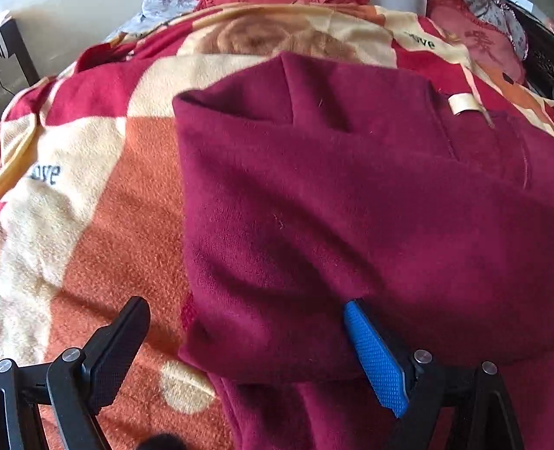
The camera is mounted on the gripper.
Roughly how far is the patterned blanket at (90, 253) from the maroon fleece garment at (358, 210) in the actual scene? Measure in centimetres. Answer: 14.6
Point (163, 201) from point (32, 127), distance? Measure in centimetres. Answer: 19.5
Check whether the distance from the camera to point (32, 127) exceeds 8 centimeters. Answer: Yes
Tell me how far it is between point (170, 63) and point (378, 66). Measure in centimetres. Answer: 15.7
At what distance from the camera does the maroon fleece garment at (358, 210) appear? Measure in centimetres. Answer: 11.9
